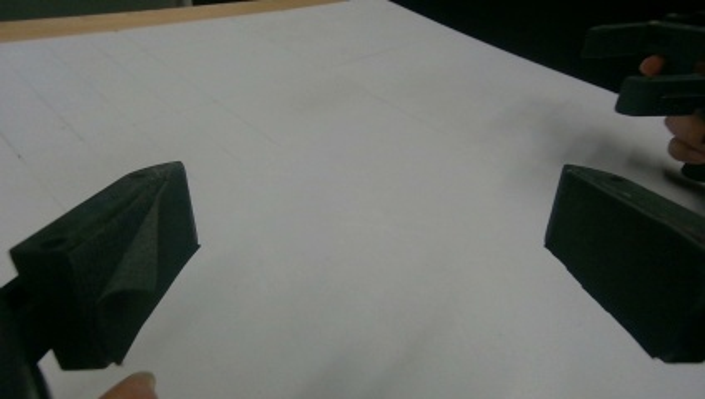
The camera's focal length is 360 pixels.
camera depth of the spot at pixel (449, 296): 17.7 cm
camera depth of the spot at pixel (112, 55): 29.5 cm
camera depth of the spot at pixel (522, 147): 30.5 cm
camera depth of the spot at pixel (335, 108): 29.4 cm
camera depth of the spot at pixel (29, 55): 27.1 cm
